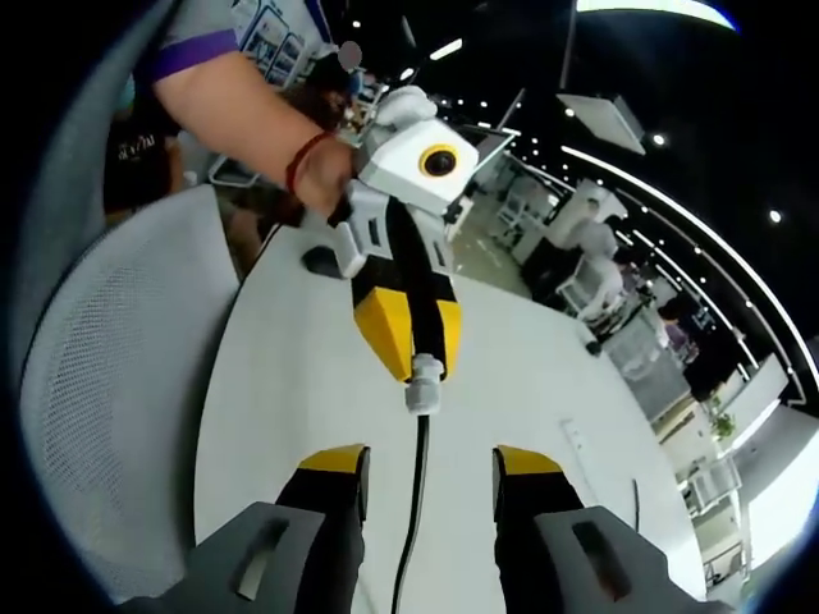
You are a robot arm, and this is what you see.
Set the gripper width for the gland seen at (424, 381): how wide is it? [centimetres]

About 1.6 centimetres.

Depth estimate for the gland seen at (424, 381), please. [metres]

0.129 metres.

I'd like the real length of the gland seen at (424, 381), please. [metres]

Looks like 0.031 metres.

